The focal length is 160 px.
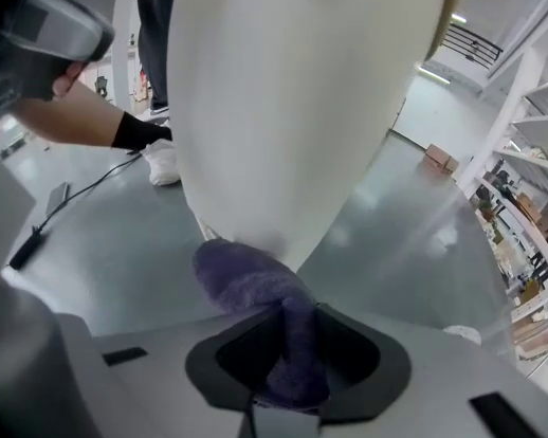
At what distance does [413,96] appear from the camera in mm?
2942

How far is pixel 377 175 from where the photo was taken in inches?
28.96

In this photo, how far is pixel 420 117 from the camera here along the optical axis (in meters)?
3.063

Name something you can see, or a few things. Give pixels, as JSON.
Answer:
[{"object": "cloth", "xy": [255, 283]}]

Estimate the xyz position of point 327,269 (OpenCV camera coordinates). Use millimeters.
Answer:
(105, 100, 295)

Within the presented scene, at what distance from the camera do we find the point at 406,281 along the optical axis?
0.281m

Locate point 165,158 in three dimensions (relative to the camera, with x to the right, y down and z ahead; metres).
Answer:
(-0.261, -0.144, 0.340)

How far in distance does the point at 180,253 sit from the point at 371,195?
64.3 centimetres

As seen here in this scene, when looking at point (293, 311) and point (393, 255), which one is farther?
point (393, 255)

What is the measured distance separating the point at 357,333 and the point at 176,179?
1.499ft

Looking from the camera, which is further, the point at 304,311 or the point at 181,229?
the point at 181,229

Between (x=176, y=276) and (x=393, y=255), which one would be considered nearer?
(x=176, y=276)

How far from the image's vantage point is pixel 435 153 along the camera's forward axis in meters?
1.604

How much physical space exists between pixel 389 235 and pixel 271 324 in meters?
0.461

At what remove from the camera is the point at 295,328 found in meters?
0.094

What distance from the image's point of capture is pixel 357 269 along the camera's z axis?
301 mm

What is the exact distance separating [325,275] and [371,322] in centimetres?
12.3

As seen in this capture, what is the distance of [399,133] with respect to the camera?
12.333ft
